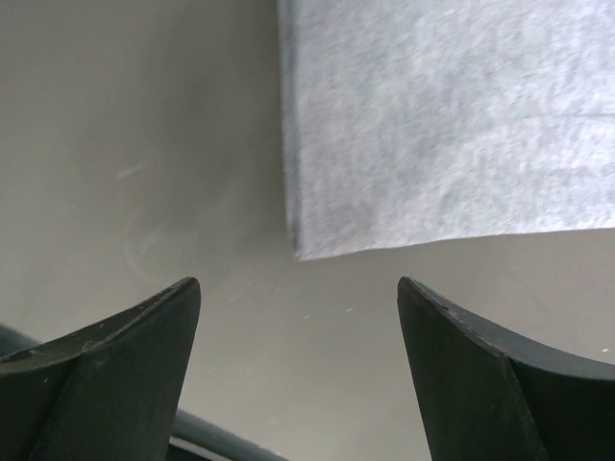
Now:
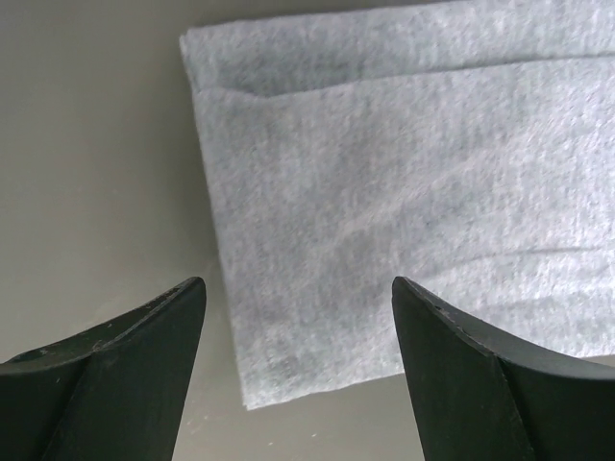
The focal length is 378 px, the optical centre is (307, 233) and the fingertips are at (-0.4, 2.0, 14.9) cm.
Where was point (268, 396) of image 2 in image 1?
[325, 243]
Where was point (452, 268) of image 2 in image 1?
[503, 125]
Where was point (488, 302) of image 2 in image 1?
[531, 166]
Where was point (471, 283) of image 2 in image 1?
[518, 145]
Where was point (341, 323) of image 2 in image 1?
[397, 174]
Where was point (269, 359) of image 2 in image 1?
[329, 203]
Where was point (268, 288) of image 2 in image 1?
[332, 126]
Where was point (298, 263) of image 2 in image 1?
[363, 102]
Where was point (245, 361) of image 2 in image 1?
[306, 201]
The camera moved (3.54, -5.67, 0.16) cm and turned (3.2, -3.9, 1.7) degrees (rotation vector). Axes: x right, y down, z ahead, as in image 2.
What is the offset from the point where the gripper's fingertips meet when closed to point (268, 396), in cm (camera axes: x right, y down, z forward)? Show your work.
Same point in image 1: (325, 243)
Lens distortion: small
With the camera's turn undone = (325, 243) rotated by (-3.2, 3.9, -1.7) degrees = (352, 263)
Disparity in y = 263 − 396 = -133 px
Pixels from centre = 263 − 233 = 30 px
Depth = (focal length × move down − pixels from centre × move ahead) / disparity = (378 × (-5.67) − 30 × 0.16) / (-133) = (-2143.26 − 4.8) / (-133) = -2148.06 / (-133) = 16.2 cm
Right of the camera = (x − centre x) × depth / focal length = (268 − 307) × 16.2 / 378 = -1.7 cm
Down from the camera = (y − centre y) × depth / focal length = (396 − 233) × 16.2 / 378 = 7.0 cm
Offset = (right, down, depth) − fingertips = (-1.7, 7.0, 16.2) − (-0.4, 2.0, 14.9) = (-1.3, 5.0, 1.3) cm
Between the fingers? no
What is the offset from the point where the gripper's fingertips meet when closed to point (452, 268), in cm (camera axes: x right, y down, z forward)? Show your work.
Same point in image 1: (503, 125)
Lens distortion: small
With the camera's turn undone = (503, 125) rotated by (-3.2, 3.9, -1.7) degrees = (530, 138)
Disparity in y = 138 − 268 = -130 px
Pixels from centre = 138 − 233 = -95 px
Depth = (focal length × move down − pixels from centre × move ahead) / disparity = (378 × (-5.67) − (-95) × 0.16) / (-130) = (-2143.26 − (-15.2)) / (-130) = -2128.06 / (-130) = 16.4 cm
Right of the camera = (x − centre x) × depth / focal length = (452 − 307) × 16.4 / 378 = 6.3 cm
Down from the camera = (y − centre y) × depth / focal length = (268 − 233) × 16.4 / 378 = 1.5 cm
Offset = (right, down, depth) − fingertips = (6.3, 1.5, 16.4) − (-0.4, 2.0, 14.9) = (6.7, -0.5, 1.5) cm
Between the fingers? no
